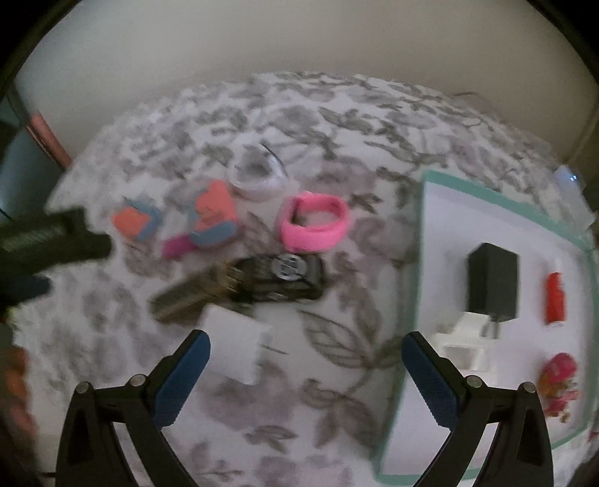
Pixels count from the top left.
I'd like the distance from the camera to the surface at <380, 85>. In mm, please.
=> ~281 mm
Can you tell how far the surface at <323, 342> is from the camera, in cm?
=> ~14.8 cm
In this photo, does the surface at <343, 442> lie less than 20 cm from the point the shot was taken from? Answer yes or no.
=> Yes
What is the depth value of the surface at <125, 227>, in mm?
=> ~187 mm
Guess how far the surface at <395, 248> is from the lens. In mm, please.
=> ~169 mm
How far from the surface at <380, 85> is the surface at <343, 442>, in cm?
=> ~45.5 cm
